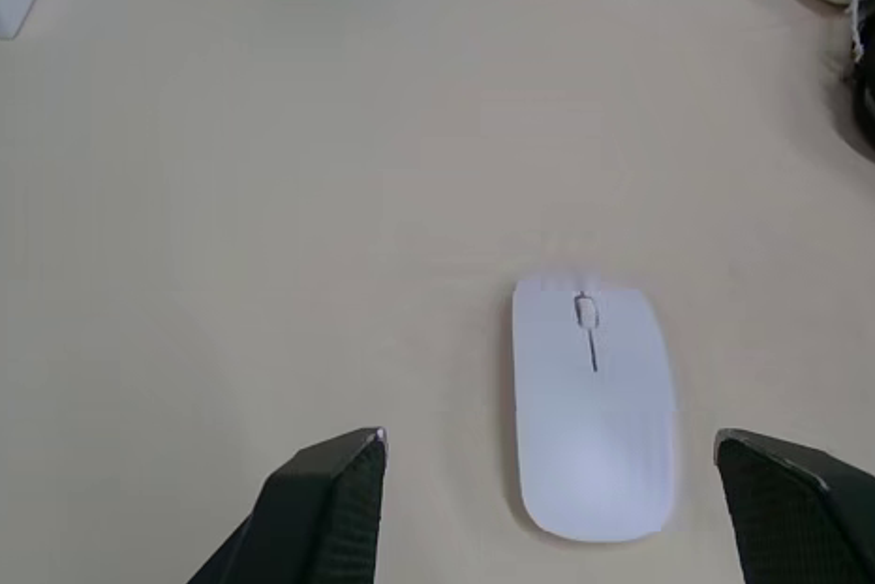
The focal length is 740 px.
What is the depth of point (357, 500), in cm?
8.2
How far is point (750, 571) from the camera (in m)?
0.091
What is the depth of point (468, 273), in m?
0.289
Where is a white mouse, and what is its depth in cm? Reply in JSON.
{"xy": [596, 408], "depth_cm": 24.7}
